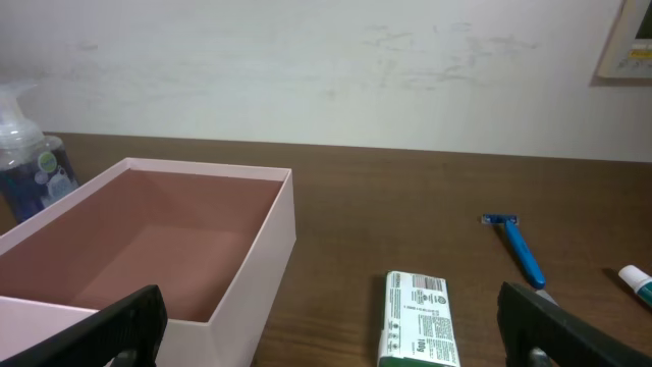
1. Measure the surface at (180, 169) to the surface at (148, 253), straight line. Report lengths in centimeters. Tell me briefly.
That's roughly 10.2 centimetres.
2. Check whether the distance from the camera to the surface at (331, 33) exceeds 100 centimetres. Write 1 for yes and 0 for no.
0
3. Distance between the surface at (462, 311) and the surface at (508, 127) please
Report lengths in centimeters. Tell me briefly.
About 40.8 centimetres, straight-line.
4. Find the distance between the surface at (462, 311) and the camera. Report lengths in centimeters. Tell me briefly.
The surface at (462, 311) sits about 30.0 centimetres away.
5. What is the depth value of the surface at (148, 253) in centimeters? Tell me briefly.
Depth: 37.0 centimetres.
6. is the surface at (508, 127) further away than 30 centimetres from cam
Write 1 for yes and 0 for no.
1
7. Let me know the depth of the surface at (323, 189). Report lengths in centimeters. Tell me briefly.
About 49.5 centimetres from the camera.
